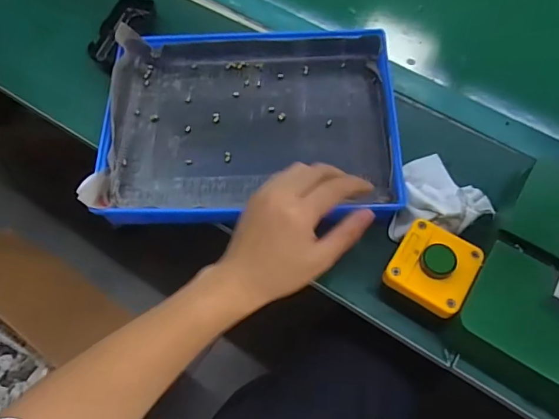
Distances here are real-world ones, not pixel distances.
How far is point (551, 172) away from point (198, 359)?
1.006m

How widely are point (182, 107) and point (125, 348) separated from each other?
29.3 cm

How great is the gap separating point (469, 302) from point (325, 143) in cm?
23.1

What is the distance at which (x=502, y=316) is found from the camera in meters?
0.364

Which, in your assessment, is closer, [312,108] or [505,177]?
[505,177]

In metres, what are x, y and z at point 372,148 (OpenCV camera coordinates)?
(0.106, -0.070, 0.504)

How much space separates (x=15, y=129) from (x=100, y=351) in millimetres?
1024

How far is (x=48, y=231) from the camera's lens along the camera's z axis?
127.1cm

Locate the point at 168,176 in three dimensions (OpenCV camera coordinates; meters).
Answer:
(-0.124, -0.037, 0.496)

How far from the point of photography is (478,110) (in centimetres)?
53.7

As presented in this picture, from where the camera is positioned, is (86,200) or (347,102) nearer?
(86,200)

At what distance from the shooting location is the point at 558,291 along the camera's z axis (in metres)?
0.359

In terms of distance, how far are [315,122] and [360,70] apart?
0.299 feet

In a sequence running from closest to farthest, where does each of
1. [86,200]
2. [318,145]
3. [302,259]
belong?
[302,259] → [86,200] → [318,145]

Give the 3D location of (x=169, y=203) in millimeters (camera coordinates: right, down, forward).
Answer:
(-120, -7, 482)

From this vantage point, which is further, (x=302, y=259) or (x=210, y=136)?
(x=210, y=136)

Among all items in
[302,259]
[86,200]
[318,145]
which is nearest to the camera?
[302,259]

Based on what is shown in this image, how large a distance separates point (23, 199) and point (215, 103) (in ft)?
3.219

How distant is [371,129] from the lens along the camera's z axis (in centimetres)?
51.2

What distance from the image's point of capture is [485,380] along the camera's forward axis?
404 mm

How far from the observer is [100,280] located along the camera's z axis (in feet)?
4.301

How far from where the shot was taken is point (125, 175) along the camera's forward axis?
50.0 cm

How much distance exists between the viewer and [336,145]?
50.4cm
